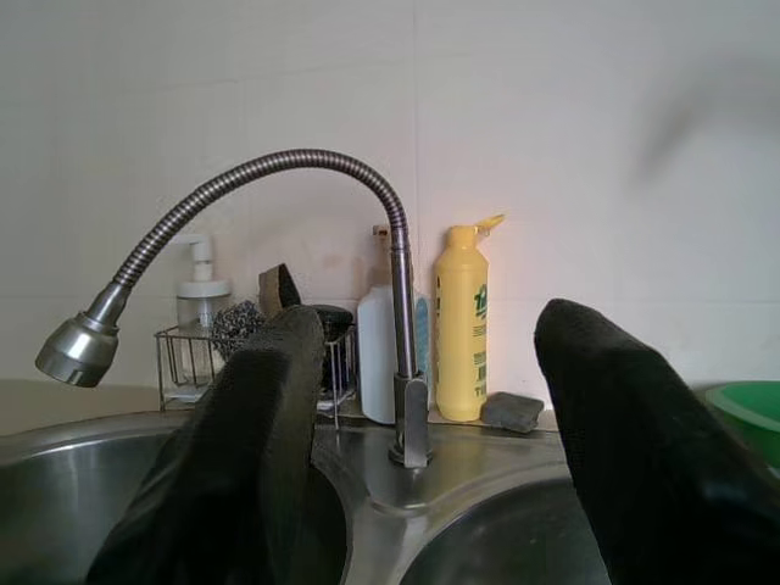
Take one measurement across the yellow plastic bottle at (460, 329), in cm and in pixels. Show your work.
Physical size ≈ 18.5 cm
Edges: (451, 419), (471, 225)
Size in pixels = √((471 − 451)² + (419 − 225)²) = 195 px
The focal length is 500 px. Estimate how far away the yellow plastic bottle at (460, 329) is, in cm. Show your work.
Distance from the camera = focal length × physical size / size in pixels = 500 × 18.5 / 195 = 47.4 cm
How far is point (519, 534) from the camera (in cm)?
35.8
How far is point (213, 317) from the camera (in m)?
0.526
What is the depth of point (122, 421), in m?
0.503
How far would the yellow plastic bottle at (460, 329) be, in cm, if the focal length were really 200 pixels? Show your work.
Distance from the camera = focal length × physical size / size in pixels = 200 × 18.5 / 195 = 19.0 cm
